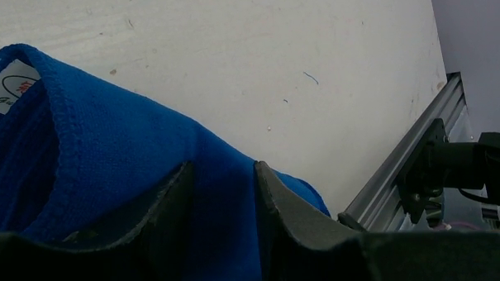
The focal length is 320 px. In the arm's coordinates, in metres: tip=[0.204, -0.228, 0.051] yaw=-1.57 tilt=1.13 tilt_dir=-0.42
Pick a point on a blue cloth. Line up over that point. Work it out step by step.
Blue cloth: at (82, 143)
Spot straight below the gripper: (222, 166)
Gap right in the picture ~ -0.066 m
Gap up in the picture ~ 0.008 m
Picture right, in the arm's axes = (cos(yaw), sin(yaw)) = (cos(-1.57), sin(-1.57)) = (0.001, -1.000)
Picture up, in the arm's axes = (-sin(yaw), cos(yaw)) = (1.000, 0.001)
Move = gap right * picture right + gap up * picture up = -0.066 * (0.001, -1.000) + 0.008 * (1.000, 0.001) = (0.008, 0.066) m
Goal = tip + move = (0.204, -0.228) + (0.008, 0.066) = (0.212, -0.162) m
Distance to move = sqrt(0.008**2 + 0.066**2) = 0.066 m
Already lined up (within 0.02 m)? 0.066 >= 0.02, so no
